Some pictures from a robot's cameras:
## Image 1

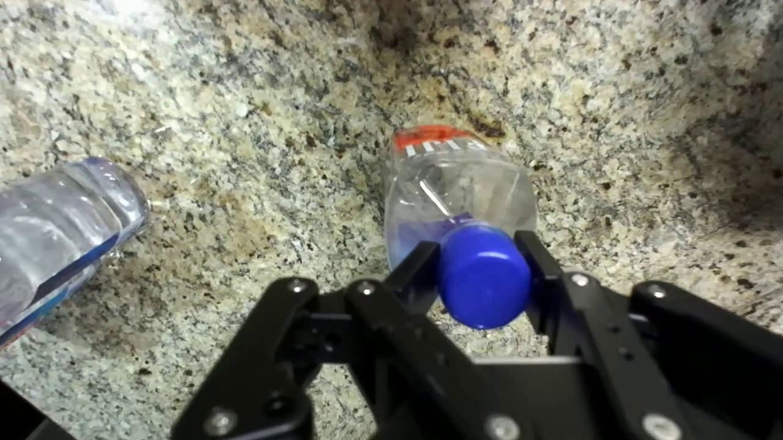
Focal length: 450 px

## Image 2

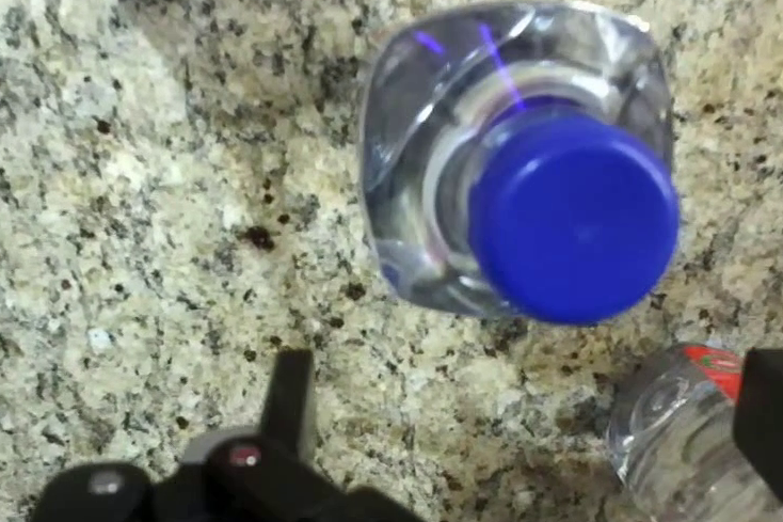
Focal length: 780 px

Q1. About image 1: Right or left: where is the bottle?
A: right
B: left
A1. B

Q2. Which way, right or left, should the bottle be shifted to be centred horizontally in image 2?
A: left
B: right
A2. A

